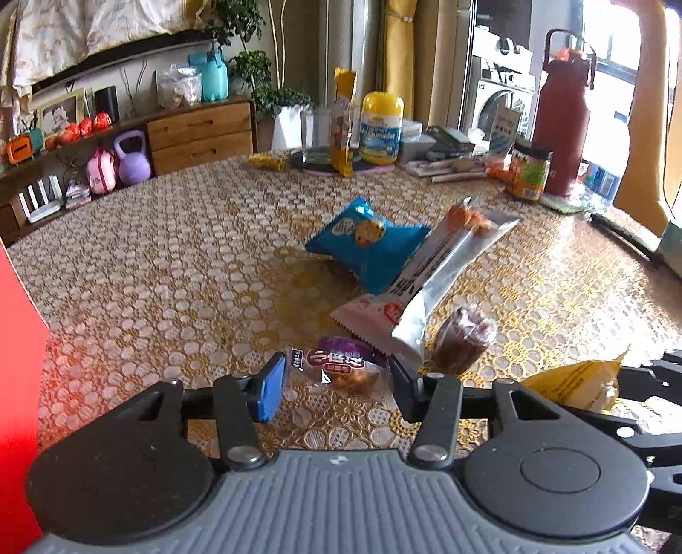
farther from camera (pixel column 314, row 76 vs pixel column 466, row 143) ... pixel column 314, row 76
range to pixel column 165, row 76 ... 1085 mm
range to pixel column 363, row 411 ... 165 mm
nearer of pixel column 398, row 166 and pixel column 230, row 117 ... pixel column 398, row 166
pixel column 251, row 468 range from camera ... 57 mm
